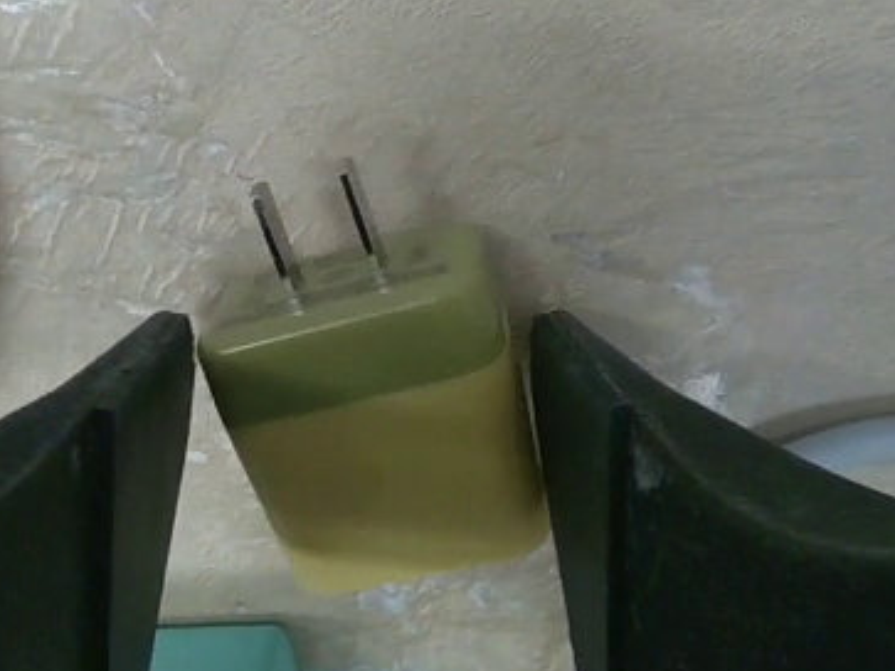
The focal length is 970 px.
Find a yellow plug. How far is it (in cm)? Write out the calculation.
Position in the image: (361, 368)
Opposite edges: (221, 407), (512, 342)
Size in pixels = sqrt((512 - 221)^2 + (407 - 342)^2) = 298 px
Real size: about 4.0 cm
Depth = focal length * real size / size in pixels = 970 * 4.0 / 298 = 13.0 cm
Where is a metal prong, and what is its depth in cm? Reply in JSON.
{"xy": [262, 201], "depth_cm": 15.0}
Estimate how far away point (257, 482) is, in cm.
13.6
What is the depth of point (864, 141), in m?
0.138
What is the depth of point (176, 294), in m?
0.158
